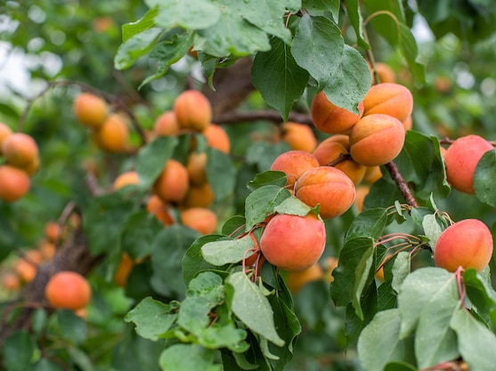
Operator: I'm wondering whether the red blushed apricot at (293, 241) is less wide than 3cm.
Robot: Nope.
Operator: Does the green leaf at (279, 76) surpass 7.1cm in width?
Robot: Nope.
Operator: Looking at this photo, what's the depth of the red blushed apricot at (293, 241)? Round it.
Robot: 64cm.
